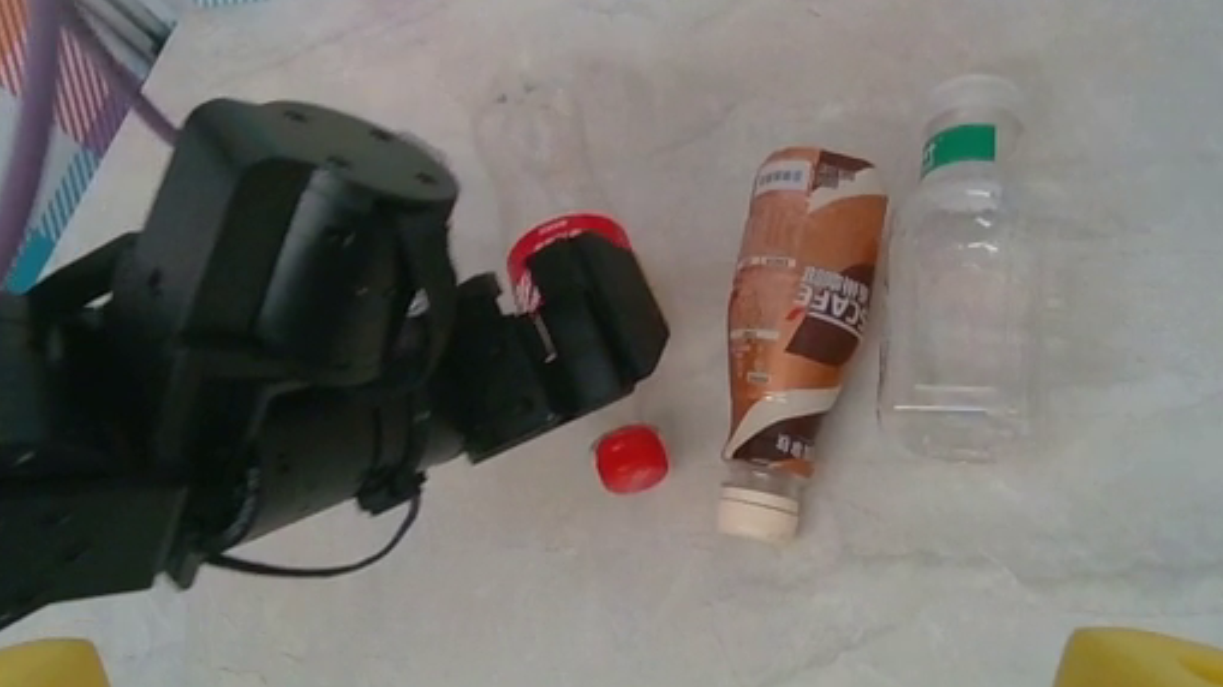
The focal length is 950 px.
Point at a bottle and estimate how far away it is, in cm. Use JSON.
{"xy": [962, 325], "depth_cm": 36.0}
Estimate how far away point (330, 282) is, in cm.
23.5
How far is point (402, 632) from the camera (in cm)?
45.5
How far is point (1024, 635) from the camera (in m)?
0.342
